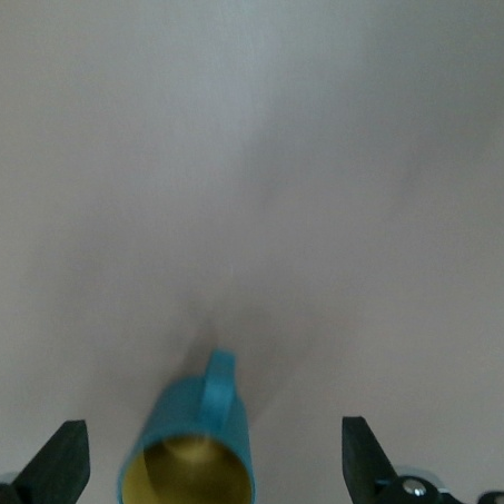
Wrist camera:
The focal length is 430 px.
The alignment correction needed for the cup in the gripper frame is 30 mm to the left and 110 mm down.
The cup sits 310 mm from the camera.
